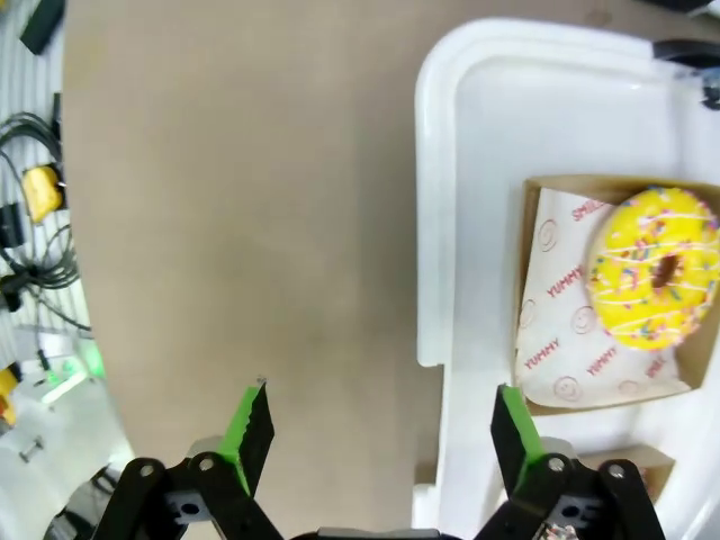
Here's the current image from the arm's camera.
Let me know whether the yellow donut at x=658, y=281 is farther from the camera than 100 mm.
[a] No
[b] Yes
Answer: b
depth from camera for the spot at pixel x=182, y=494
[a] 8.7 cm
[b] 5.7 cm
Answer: a
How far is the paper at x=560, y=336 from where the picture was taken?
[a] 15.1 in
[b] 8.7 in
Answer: b
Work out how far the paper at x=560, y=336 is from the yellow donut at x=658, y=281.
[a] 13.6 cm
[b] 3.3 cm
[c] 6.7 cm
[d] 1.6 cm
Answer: c
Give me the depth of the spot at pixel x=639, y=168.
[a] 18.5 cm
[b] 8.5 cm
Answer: a
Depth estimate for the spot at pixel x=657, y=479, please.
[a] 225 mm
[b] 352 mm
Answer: a
